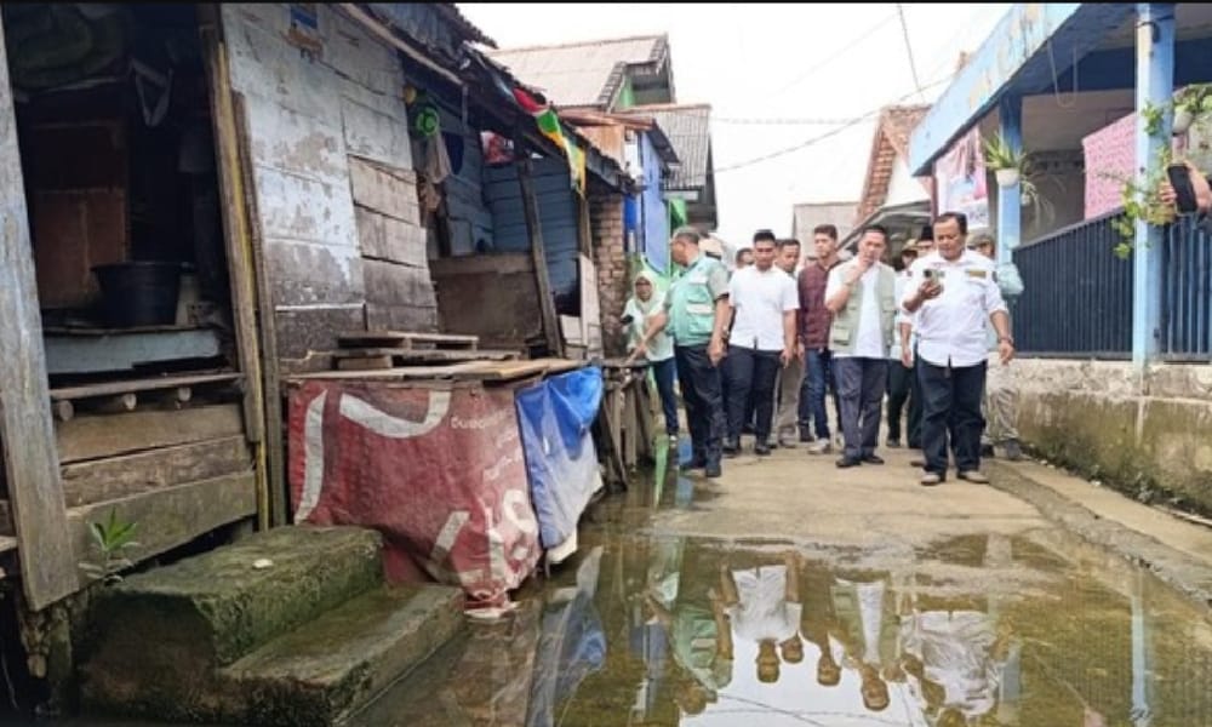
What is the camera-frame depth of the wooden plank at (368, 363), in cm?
448.8
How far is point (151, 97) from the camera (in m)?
4.48
